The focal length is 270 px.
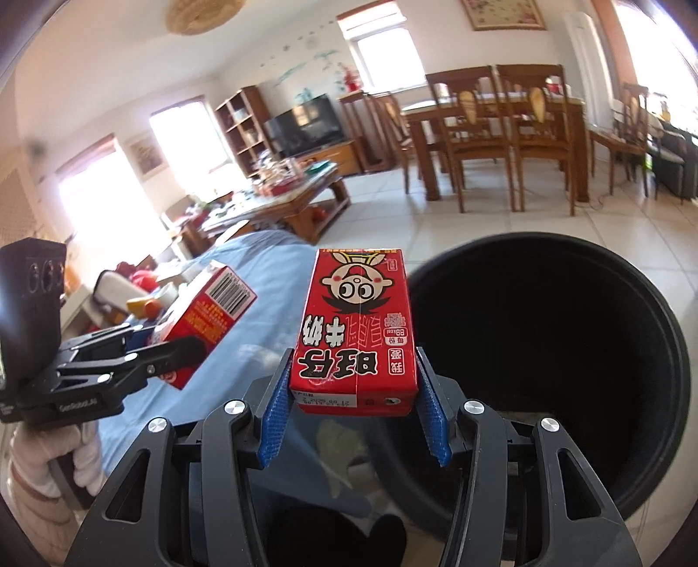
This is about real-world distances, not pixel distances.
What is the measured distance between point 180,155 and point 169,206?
883mm

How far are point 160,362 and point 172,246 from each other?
12.160 ft

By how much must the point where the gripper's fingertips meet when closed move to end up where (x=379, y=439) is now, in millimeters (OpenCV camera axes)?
(17, 58, 23)

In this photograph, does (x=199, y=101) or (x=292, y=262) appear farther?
(x=199, y=101)

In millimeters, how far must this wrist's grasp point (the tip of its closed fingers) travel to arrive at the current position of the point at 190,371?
107

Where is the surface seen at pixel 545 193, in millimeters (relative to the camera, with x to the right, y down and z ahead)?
(1526, -767, 1613)

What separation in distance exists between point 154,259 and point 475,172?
12.086 ft

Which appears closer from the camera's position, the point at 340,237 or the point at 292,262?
the point at 292,262

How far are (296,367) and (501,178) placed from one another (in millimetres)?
2590

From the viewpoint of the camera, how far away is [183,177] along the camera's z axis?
10.811 feet

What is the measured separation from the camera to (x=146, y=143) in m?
2.65

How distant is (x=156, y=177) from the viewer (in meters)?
2.92

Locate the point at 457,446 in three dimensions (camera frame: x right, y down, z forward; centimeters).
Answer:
(3.1, 4.4, 6.3)

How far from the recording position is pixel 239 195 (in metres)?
2.60

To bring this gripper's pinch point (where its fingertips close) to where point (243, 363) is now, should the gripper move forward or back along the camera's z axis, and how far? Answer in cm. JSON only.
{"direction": "forward", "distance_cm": 11.7}

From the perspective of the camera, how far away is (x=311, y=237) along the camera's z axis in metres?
2.15

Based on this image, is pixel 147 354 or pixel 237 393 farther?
pixel 237 393

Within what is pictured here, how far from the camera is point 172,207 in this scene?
3.14 meters

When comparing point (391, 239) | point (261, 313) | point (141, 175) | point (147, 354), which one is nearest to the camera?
point (147, 354)

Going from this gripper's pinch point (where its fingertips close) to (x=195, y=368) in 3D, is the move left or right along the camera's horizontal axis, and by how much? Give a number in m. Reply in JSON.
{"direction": "left", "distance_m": 0.101}

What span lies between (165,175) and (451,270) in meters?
4.33

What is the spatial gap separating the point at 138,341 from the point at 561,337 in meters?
0.42

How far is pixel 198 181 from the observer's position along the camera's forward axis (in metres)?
3.53

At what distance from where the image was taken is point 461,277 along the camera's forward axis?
0.26 m

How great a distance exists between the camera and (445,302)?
260 mm

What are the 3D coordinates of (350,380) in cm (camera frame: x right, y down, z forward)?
(0.0, 3.3, 9.8)

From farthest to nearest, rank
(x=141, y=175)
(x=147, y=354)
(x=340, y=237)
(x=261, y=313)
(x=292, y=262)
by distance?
(x=141, y=175) > (x=340, y=237) > (x=292, y=262) > (x=261, y=313) > (x=147, y=354)
